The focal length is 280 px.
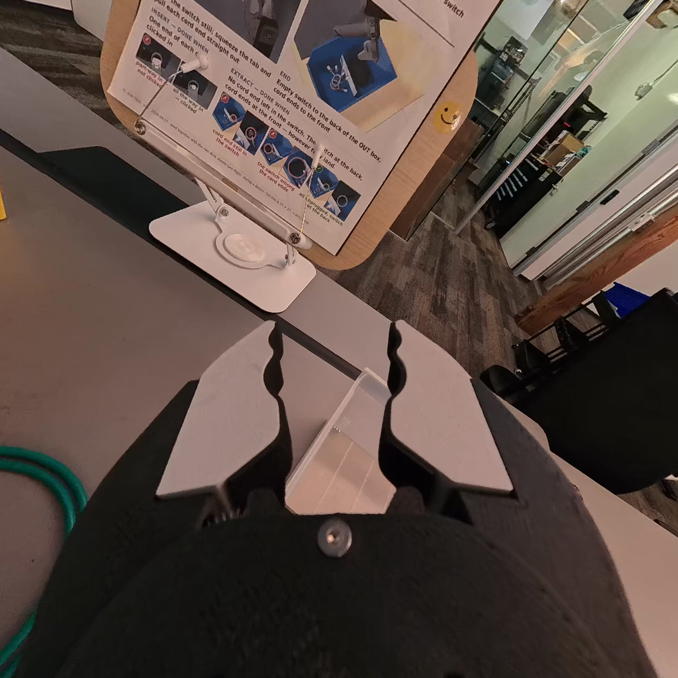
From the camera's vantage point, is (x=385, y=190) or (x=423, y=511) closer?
(x=423, y=511)

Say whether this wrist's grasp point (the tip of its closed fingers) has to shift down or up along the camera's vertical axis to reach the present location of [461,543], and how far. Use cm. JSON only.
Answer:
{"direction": "down", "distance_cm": 4.2}

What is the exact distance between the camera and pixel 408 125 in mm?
270

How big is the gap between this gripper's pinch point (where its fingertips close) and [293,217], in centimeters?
21.0

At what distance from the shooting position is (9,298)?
0.273m

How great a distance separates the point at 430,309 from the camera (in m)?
2.141

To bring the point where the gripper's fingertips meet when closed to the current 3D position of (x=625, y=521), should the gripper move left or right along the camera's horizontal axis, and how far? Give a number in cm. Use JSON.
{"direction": "right", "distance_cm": 57.8}

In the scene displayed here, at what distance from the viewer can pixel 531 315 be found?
2603mm

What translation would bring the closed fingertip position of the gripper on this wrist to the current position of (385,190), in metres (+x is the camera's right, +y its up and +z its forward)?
(0.050, 0.147, 0.150)

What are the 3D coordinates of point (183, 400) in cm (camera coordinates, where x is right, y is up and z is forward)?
(-4.6, -1.8, 8.4)

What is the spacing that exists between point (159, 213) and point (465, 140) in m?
2.396

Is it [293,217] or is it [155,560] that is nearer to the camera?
[155,560]

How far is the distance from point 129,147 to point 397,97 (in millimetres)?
480

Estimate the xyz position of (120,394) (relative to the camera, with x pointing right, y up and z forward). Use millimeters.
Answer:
(-208, -53, 271)

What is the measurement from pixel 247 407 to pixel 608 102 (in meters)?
6.576

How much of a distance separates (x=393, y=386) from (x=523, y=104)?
6.770 meters

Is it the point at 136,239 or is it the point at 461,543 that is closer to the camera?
the point at 461,543

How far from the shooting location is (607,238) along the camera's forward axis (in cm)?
352.6

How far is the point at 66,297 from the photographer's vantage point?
29.8 centimetres

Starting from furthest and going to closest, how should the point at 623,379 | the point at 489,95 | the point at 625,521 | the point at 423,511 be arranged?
the point at 489,95 → the point at 623,379 → the point at 625,521 → the point at 423,511

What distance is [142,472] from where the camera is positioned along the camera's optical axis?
0.212ft

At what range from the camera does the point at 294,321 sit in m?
0.431

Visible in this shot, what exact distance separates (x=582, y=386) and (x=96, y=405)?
34.63 inches

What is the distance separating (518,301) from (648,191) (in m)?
1.945

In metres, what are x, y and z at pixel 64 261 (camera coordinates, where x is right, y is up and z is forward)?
(-0.308, 0.087, 0.319)

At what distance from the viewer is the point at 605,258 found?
7.193ft

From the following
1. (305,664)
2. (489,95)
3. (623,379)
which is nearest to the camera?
(305,664)
